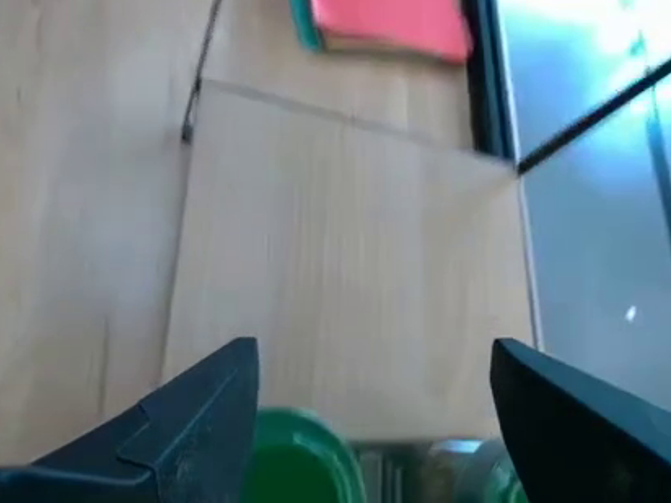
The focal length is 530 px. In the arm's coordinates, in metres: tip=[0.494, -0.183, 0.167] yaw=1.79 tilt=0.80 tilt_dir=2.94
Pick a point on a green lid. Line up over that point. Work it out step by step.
Green lid: pixel (303, 494)
Where the gripper would land: (210, 420)
Error right in the image ≈ -0.005 m (measured in the arm's xy plane; from this camera angle, the point appears right of the landing spot)
Error up in the image ≈ -0.028 m
Image right, in the arm's axes = (cos(yaw), sin(yaw)) = (cos(1.79), sin(1.79)) = (-0.217, 0.976)
Image up, in the arm's axes = (-sin(yaw), cos(yaw)) = (-0.976, -0.217)
Move = error right × image right + error up × image up = -0.005 × (-0.217, 0.976) + (-0.028) × (-0.976, -0.217) = (0.028, 0.001) m
New position = tip + move = (0.494, -0.183) + (0.028, 0.001) = (0.522, -0.182) m
Length of the move = √(0.028² + 0.001²) = 0.028 m
Lined up to begin with (within 0.02 m)? 0.028 ≥ 0.02, so no
